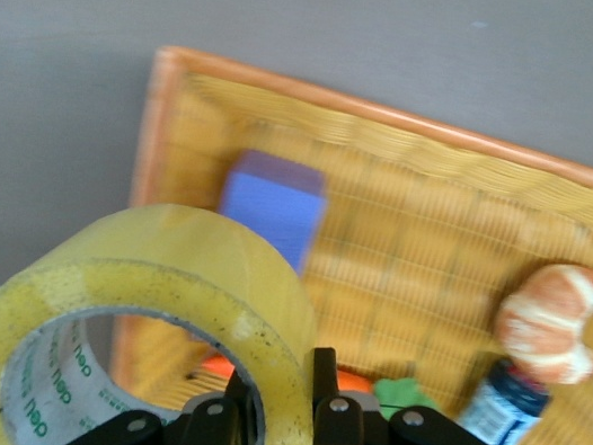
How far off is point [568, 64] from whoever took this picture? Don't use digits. Thirty centimetres.
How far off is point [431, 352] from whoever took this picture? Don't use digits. Thirty-six centimetres.
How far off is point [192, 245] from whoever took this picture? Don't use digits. Thirteen centimetres.
